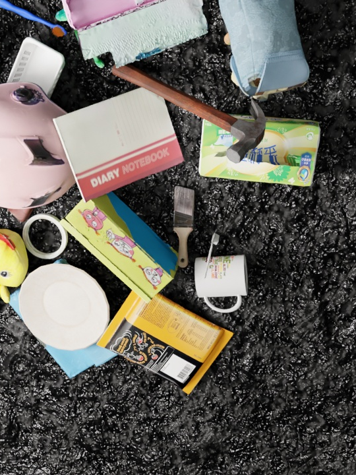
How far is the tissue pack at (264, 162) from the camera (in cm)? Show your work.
Edges: (200, 144), (317, 154)
True size parallel to the image plane ~ 19.5 cm
Size in pixels = sqrt((317 - 200)**2 + (154 - 144)**2) = 117 px
Focal length ~ 600 px
Distance from the camera = focal length * true size / size in pixels = 600 * 19.5 / 117 = 100.0 cm
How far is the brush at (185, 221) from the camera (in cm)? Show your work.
Edges: (184, 187), (183, 268)
True size parallel to the image plane ~ 15.0 cm
Size in pixels = sqrt((184 - 183)**2 + (268 - 187)**2) = 81 px
Distance from the camera = focal length * true size / size in pixels = 600 * 15.0 / 81 = 111.1 cm
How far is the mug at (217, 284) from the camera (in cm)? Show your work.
Edges: (221, 256), (221, 312)
True size parallel to the image plane ~ 10.5 cm
Size in pixels = 312 - 256 = 56 px
Distance from the camera = focal length * true size / size in pixels = 600 * 10.5 / 56 = 112.5 cm
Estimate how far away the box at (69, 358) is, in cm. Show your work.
Edges: (10, 294), (108, 361)
True size parallel to the image plane ~ 24.6 cm
Size in pixels = sqrt((108 - 10)**2 + (361 - 294)**2) = 119 px
Distance from the camera = focal length * true size / size in pixels = 600 * 24.6 / 119 = 124.0 cm
